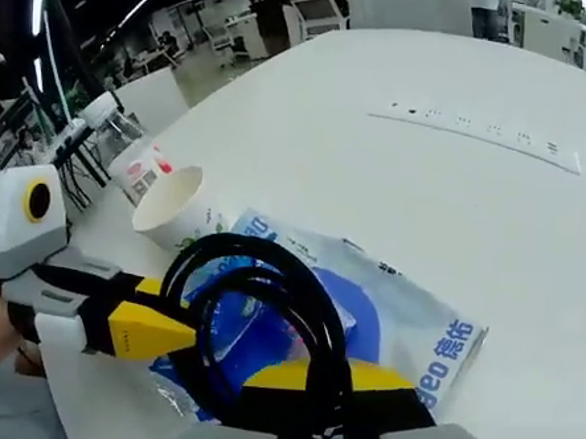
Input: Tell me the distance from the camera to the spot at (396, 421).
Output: 0.057 m
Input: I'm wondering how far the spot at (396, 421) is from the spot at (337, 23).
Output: 2.854 m
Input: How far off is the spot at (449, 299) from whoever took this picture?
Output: 0.168 m
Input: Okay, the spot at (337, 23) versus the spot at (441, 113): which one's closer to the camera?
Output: the spot at (441, 113)
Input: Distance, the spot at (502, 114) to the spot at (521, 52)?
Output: 0.479 m
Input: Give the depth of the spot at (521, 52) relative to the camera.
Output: 0.459 m
